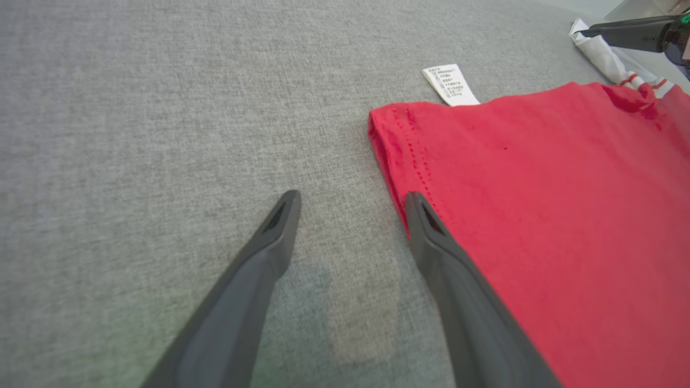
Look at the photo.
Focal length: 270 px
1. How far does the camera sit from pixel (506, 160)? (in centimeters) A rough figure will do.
13 centimeters
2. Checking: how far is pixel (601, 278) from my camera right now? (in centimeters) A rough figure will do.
12 centimeters
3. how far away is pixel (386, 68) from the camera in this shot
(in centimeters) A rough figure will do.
14 centimeters
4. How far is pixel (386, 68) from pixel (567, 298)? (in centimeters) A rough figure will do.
14 centimeters
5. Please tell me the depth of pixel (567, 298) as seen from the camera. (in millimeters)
111 millimeters
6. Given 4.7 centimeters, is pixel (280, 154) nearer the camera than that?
no
